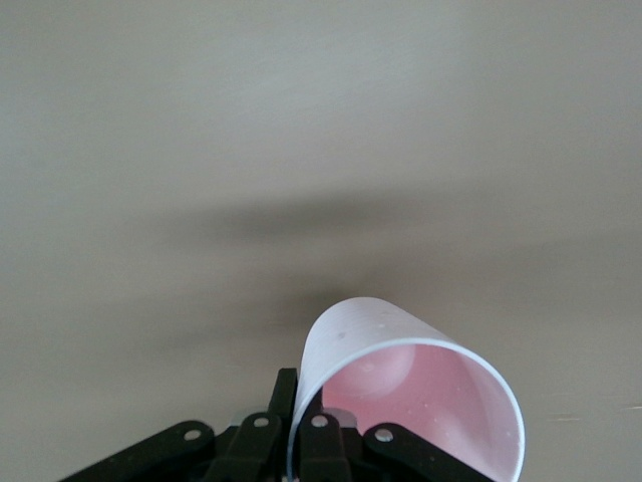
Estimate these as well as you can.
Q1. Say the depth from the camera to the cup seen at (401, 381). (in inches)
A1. 8.6 inches

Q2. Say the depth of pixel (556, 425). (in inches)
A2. 14.1 inches

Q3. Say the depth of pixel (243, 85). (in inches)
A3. 10.7 inches

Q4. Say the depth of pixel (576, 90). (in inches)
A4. 11.0 inches

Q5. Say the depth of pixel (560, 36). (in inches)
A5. 10.6 inches

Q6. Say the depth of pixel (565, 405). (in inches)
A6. 13.9 inches

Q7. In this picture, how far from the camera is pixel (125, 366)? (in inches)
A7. 13.0 inches

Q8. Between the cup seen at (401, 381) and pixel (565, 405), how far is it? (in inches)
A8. 9.2 inches

